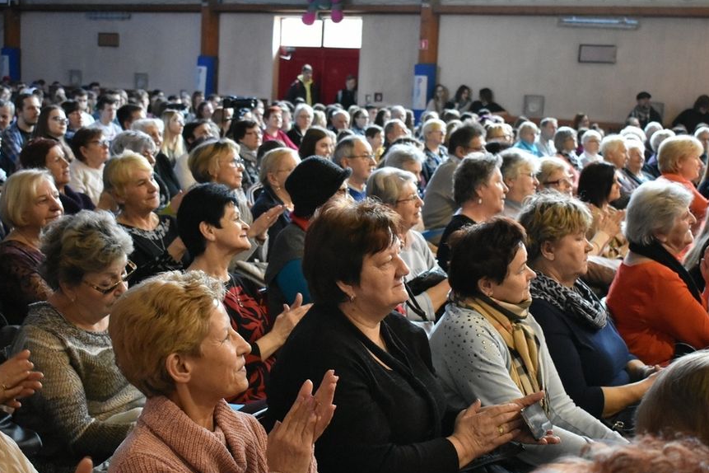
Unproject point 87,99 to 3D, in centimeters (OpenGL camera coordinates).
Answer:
(-351, 180, -1220)

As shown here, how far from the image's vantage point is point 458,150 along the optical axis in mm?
6777

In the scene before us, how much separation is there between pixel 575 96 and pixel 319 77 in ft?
16.7

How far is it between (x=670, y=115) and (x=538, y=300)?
12358 mm

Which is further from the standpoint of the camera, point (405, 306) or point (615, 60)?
point (615, 60)

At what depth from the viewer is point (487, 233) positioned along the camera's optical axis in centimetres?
276

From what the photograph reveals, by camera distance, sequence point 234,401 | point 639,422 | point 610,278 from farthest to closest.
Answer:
point 610,278 → point 234,401 → point 639,422

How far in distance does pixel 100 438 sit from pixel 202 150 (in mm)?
2918

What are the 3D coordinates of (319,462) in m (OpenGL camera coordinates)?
(-0.09, -0.56, -2.28)

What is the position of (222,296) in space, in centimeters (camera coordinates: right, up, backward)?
(-30, -14, -212)

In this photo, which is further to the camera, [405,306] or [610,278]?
[610,278]

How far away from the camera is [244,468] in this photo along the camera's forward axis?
2.00 m

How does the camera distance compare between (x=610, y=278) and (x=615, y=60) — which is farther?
(x=615, y=60)

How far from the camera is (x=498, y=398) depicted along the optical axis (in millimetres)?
2575

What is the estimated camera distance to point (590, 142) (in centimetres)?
916

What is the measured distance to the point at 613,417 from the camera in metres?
2.99

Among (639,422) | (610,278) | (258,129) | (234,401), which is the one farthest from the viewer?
(258,129)

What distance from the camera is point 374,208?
99.3 inches

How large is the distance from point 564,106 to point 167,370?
14.1 metres

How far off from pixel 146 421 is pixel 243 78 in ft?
55.2

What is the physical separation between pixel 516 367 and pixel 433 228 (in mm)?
3197

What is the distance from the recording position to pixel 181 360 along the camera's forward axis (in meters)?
1.97

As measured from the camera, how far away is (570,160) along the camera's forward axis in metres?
8.52
